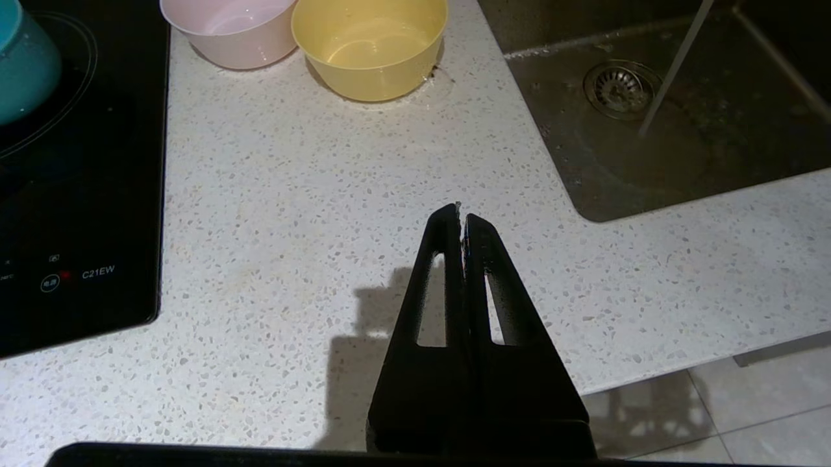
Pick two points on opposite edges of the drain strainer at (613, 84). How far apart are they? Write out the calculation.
Physical size ≈ 10.5 cm
Edge pixels: (588, 72), (650, 103)
Apparent size = √((650 - 588)² + (103 - 72)²) = 69 px
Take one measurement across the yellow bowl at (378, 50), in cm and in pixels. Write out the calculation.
Physical size ≈ 10.8 cm
Edge pixels: (304, 50), (438, 50)
Apparent size = 438 - 304 = 134 px
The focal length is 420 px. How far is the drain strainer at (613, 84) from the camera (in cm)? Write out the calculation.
Depth = focal length · physical size / apparent size = 420 · 10.5 / 69 = 63.9 cm
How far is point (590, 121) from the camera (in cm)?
62.7
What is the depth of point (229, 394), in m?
0.260
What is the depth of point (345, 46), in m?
0.374
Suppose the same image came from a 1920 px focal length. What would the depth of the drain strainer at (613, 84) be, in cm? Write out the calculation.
Depth = focal length · physical size / apparent size = 1920 · 10.5 / 69 = 292.2 cm
